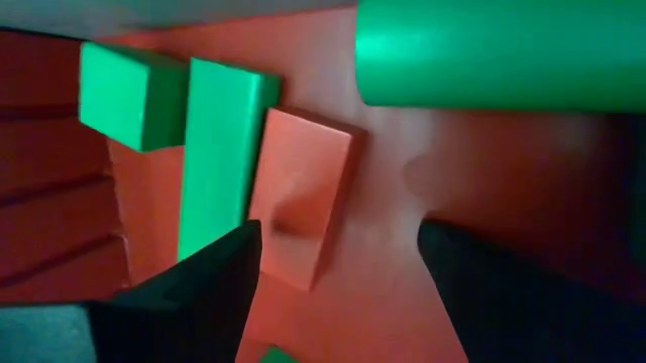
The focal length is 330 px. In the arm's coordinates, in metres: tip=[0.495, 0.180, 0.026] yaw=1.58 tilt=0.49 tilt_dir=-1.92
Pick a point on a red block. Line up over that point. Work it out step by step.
Red block: pixel (304, 197)
Where the gripper would land: (367, 224)
Offset right in the picture ≈ -0.016 m
Offset up in the picture ≈ 0.012 m
Picture right, in the arm's axes = (cos(yaw), sin(yaw)) = (cos(1.58), sin(1.58)) = (-0.009, 1.000)
Picture up, in the arm's axes = (-sin(yaw), cos(yaw)) = (-1.000, -0.009)
Move = offset right × picture right + offset up × picture up = -0.016 × (-0.009, 1.000) + 0.012 × (-1.000, -0.009) = (-0.012, -0.016) m
Goal = tip + move = (0.495, 0.180) + (-0.012, -0.016) = (0.483, 0.164) m
Distance to move = √((-0.012)² + (-0.016)²) = 0.02000 m
Lined up before the move (within 0.02 m)? 0.02000 ≥ 0.02, so no
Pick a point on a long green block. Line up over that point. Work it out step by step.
Long green block: pixel (217, 151)
Where the gripper would land: (367, 224)
Offset right in the picture ≈ -0.049 m
Offset up in the picture ≈ 0.026 m
Picture right, in the arm's axes = (cos(yaw), sin(yaw)) = (cos(1.58), sin(1.58)) = (-0.009, 1.000)
Picture up, in the arm's axes = (-sin(yaw), cos(yaw)) = (-1.000, -0.009)
Move = offset right × picture right + offset up × picture up = -0.049 × (-0.009, 1.000) + 0.026 × (-1.000, -0.009) = (-0.026, -0.049) m
Goal = tip + move = (0.495, 0.180) + (-0.026, -0.049) = (0.469, 0.131) m
Distance to move = √((-0.026)² + (-0.049)²) = 0.055 m
Lined up before the move (within 0.02 m)? 0.055 ≥ 0.02, so no
